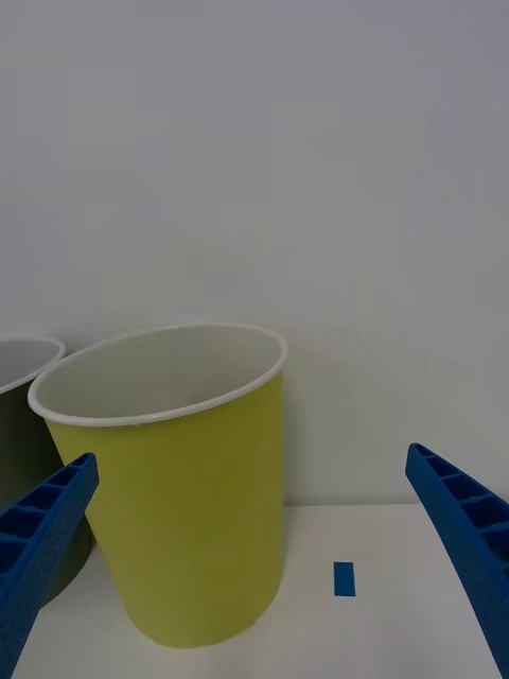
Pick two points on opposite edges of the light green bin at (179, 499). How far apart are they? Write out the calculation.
Real size ≈ 27.9 cm
Opposite edges: (158, 330), (158, 643)
Size in pixels = 643 - 330 = 313 px
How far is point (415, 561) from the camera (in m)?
0.398
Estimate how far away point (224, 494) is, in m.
0.295
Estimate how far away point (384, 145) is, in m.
0.366
